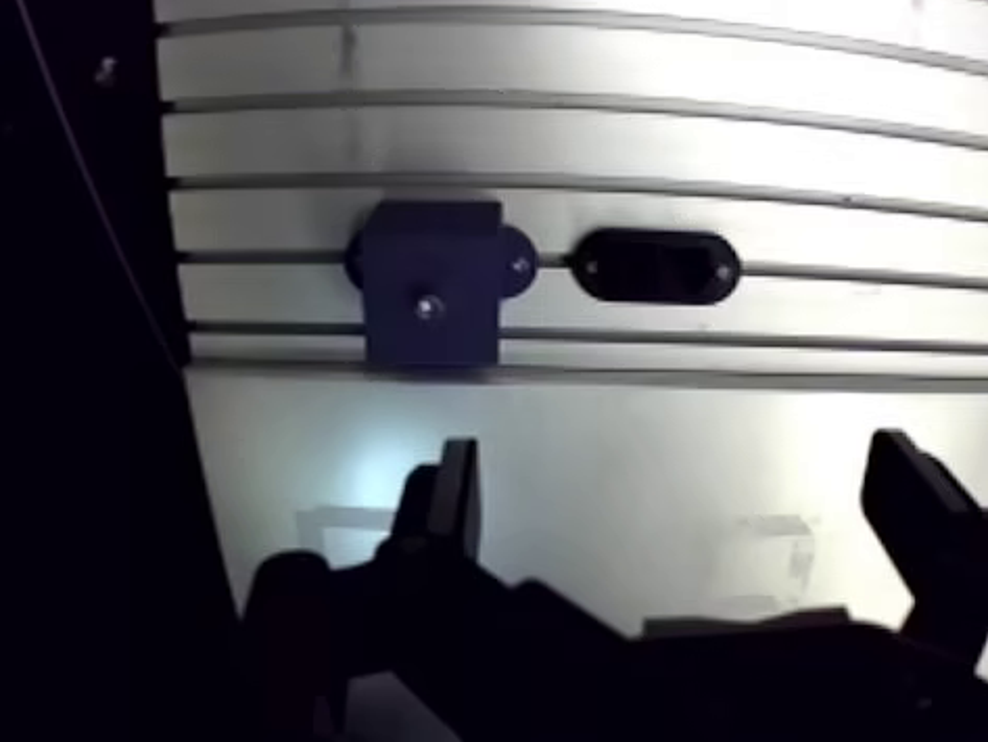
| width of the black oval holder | 0.043 m |
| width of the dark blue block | 0.077 m |
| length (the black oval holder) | 0.110 m |
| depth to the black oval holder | 0.481 m |
